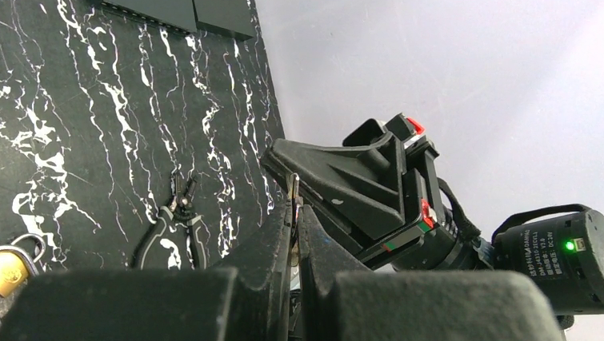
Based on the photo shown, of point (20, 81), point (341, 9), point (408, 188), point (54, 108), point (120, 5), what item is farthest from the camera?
point (341, 9)

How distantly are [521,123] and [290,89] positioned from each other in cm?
46.9

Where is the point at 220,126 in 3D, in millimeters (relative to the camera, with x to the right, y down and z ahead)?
(-143, -78, 609)

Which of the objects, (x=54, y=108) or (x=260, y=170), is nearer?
(x=54, y=108)

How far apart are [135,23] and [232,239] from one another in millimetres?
364

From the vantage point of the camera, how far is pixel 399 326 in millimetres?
31

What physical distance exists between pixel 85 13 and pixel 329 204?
423 millimetres

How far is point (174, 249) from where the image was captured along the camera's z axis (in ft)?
1.60

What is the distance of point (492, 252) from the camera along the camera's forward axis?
0.766 feet

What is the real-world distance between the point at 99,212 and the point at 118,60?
0.20 meters

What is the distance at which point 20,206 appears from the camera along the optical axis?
335 mm

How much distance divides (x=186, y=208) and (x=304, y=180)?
371 mm

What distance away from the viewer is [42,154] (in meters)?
0.36

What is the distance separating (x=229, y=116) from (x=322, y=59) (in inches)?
10.16

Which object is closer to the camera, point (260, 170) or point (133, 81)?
point (133, 81)

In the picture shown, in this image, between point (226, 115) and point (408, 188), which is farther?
point (226, 115)

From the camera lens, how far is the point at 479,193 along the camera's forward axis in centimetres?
65.7

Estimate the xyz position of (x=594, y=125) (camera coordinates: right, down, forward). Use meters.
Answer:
(0.477, -0.073, 0.559)

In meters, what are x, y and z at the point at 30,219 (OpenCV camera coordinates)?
(-0.273, 0.049, 0.340)

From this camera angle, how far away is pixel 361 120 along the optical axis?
73.7cm

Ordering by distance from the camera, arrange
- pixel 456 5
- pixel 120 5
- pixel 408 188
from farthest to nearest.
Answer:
pixel 456 5, pixel 120 5, pixel 408 188

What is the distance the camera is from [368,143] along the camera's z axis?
30.9 cm

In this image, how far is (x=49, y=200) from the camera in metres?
0.36
